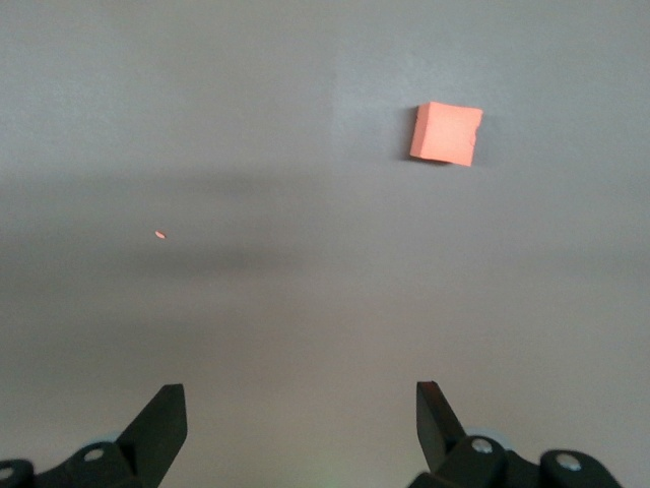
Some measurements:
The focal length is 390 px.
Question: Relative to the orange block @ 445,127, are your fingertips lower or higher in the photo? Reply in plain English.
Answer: In the photo, the fingertips appear lower than the orange block @ 445,127.

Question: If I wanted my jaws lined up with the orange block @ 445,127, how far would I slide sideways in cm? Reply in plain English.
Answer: Measured left/right from the fingertips, the orange block @ 445,127 sits 14.9 centimetres right.

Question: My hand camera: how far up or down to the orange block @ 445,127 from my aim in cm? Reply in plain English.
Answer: The up/down offset of the orange block @ 445,127 from the tool axis, in the end effector's frame, is 16.1 centimetres up.

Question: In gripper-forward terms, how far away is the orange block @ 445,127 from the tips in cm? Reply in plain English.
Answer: For the fingertips to be even with the orange block @ 445,127, the arm must advance 30.4 centimetres.

